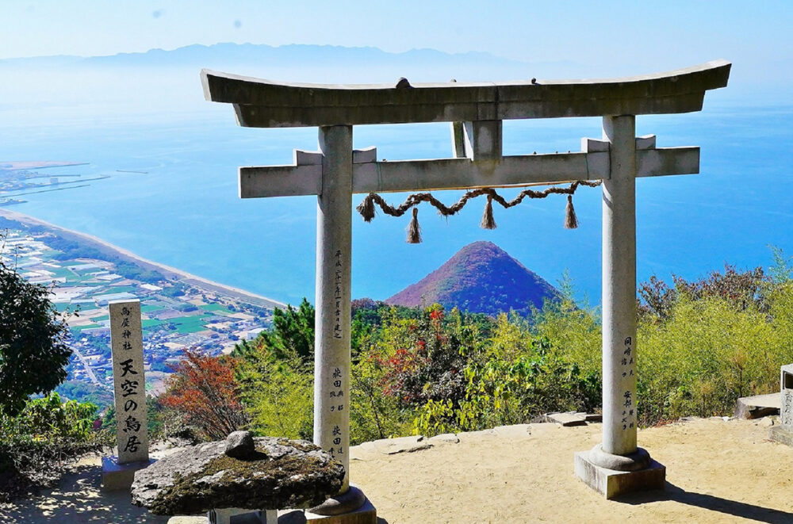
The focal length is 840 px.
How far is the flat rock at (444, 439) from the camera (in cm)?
909.4
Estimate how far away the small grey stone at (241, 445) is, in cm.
449.2
